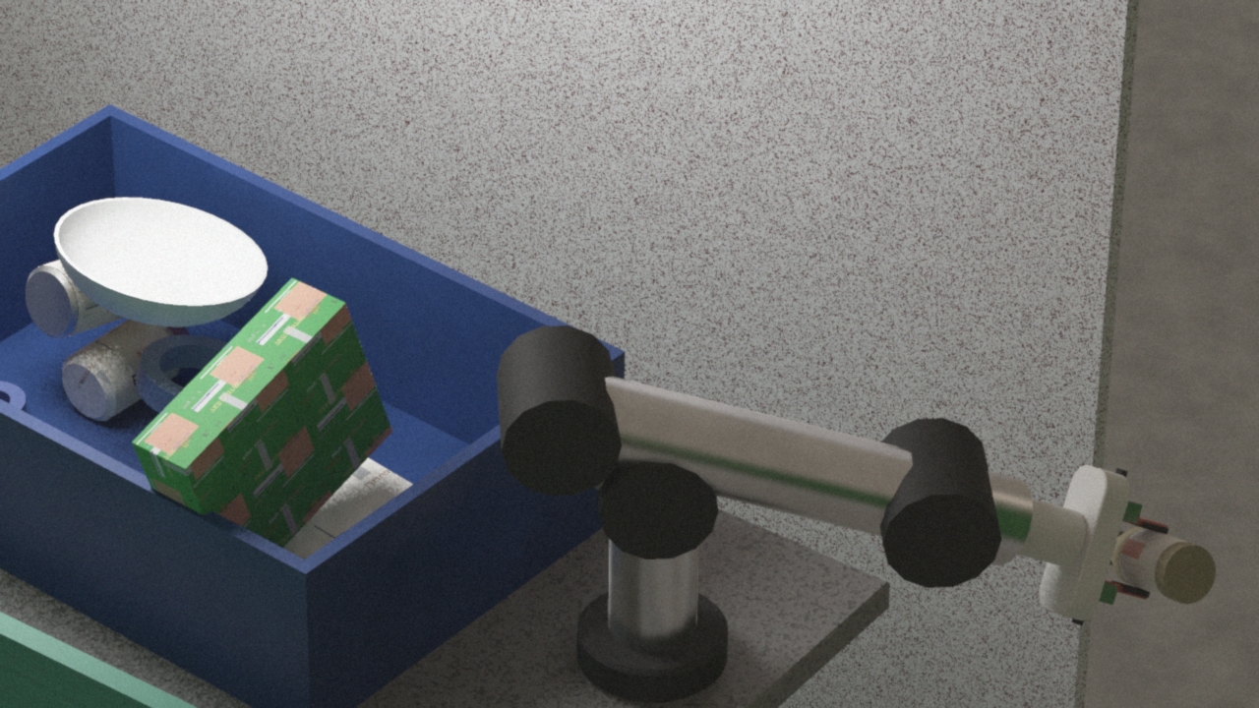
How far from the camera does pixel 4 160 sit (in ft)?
17.597

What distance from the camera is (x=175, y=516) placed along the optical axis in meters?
4.205

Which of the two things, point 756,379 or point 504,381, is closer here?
point 504,381

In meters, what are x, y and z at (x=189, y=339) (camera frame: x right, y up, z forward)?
(-0.387, 0.013, 4.567)

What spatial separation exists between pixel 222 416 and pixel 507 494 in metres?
0.274

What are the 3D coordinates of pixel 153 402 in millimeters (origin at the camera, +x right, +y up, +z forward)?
(-412, -42, 4503)

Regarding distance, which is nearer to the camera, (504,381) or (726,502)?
(504,381)

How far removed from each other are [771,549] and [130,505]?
56.6 cm

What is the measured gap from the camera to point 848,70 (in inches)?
180.85

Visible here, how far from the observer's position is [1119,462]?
19.991ft

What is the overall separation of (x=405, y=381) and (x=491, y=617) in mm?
300

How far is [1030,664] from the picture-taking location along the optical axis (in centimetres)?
481.3

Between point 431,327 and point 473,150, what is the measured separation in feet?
1.491

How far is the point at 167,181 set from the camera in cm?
466.1

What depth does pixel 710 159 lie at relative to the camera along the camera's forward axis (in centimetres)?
474.9

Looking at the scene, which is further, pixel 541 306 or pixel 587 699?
pixel 541 306

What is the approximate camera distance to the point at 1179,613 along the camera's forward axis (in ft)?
19.229
